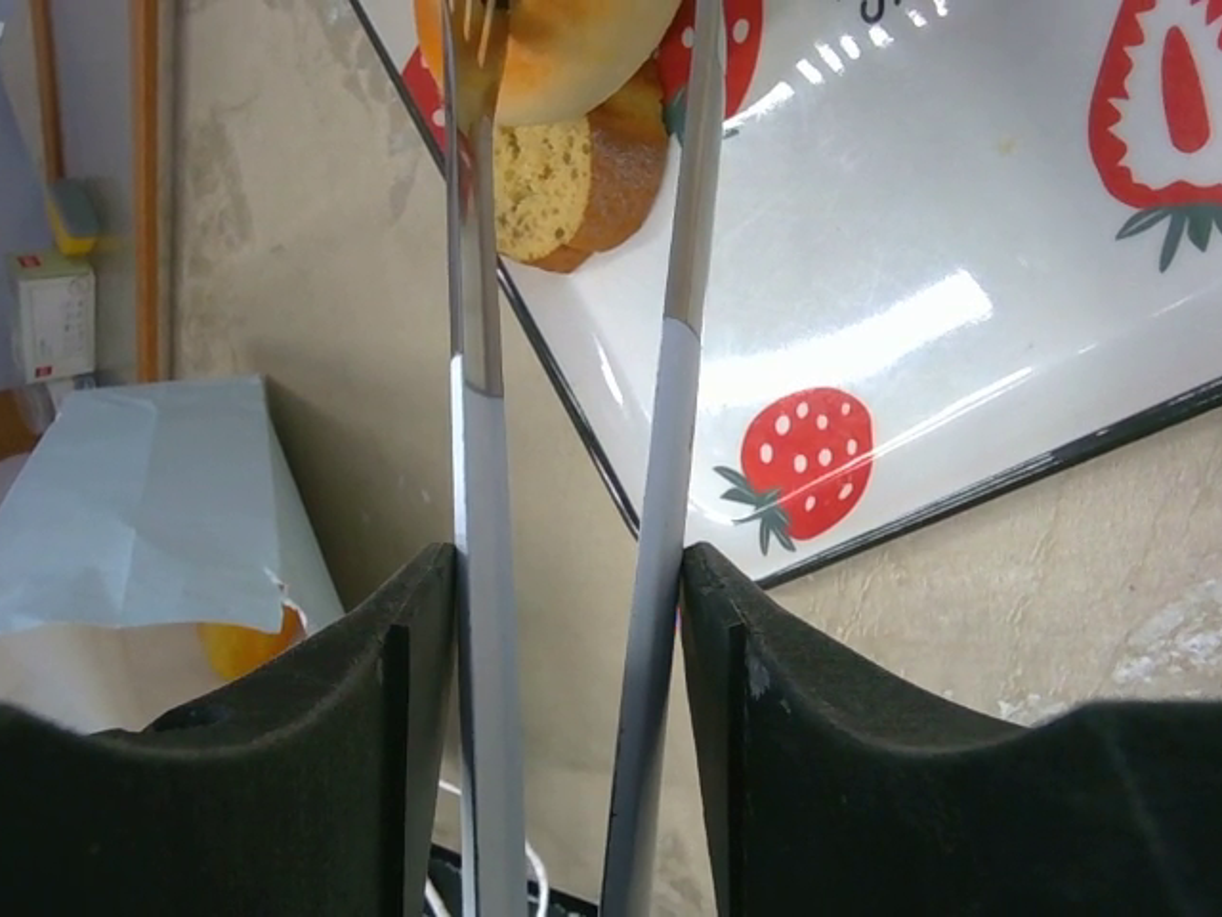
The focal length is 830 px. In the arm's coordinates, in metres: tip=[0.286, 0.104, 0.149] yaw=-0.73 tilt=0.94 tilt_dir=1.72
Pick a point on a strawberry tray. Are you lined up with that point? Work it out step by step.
Strawberry tray: pixel (1043, 209)
Where the gripper would land if it went straight down: (909, 412)
Gap right in the picture ≈ 0.027 m
Gap up in the picture ≈ 0.057 m
Picture right, in the arm's axes = (cos(yaw), sin(yaw)) = (cos(-0.73), sin(-0.73)) = (0.745, -0.667)
Picture up, in the arm's axes = (-sin(yaw), cos(yaw)) = (0.667, 0.745)
Move = gap right × picture right + gap up × picture up = 0.027 × (0.745, -0.667) + 0.057 × (0.667, 0.745) = (0.058, 0.024) m
Goal = tip + move = (0.286, 0.104) + (0.058, 0.024) = (0.344, 0.128) m
Length of the move = √(0.058² + 0.024²) = 0.063 m
Lined up (within 0.02 m)? 0.063 ≥ 0.02, so no
